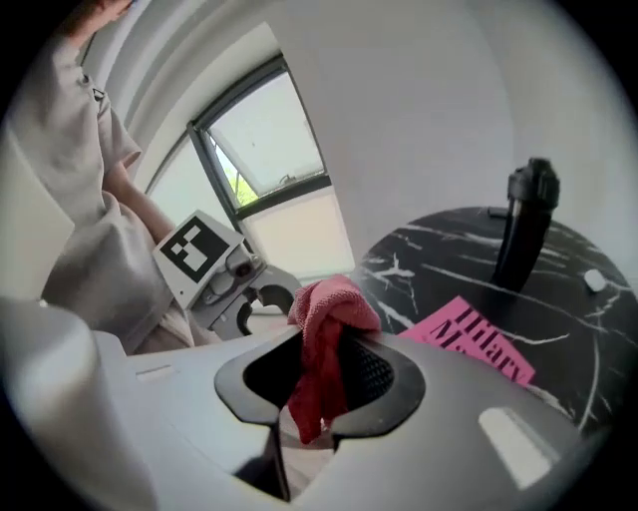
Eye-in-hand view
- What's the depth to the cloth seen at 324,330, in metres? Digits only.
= 0.092
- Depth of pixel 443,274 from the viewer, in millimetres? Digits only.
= 264
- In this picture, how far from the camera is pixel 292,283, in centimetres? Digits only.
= 18.3
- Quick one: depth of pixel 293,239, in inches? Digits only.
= 53.4
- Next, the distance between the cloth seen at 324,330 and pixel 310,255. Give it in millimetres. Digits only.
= 1327
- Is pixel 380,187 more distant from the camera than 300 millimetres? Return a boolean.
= true
